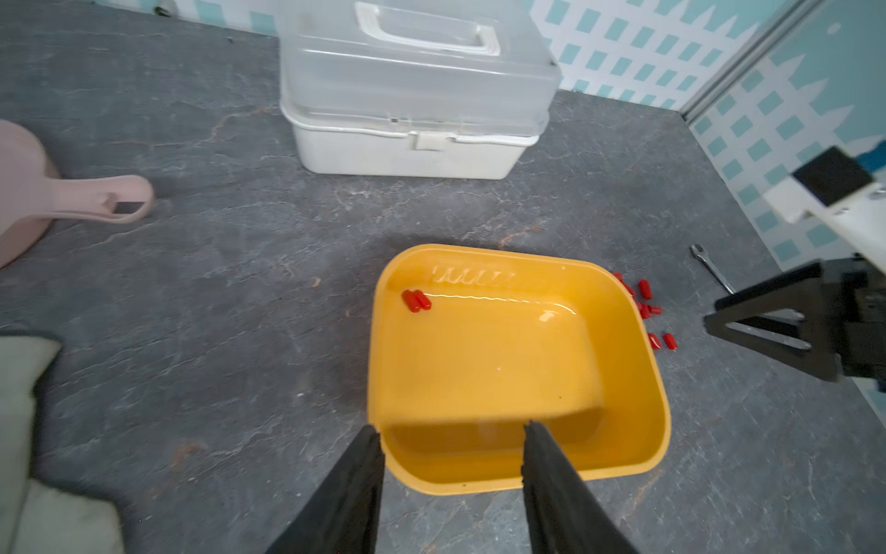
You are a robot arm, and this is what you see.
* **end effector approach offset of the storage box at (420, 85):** 25 centimeters
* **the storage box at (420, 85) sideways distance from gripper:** left 2 centimeters
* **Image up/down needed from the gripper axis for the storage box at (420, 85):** up
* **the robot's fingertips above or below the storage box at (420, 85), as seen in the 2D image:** below
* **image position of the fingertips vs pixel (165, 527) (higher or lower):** higher
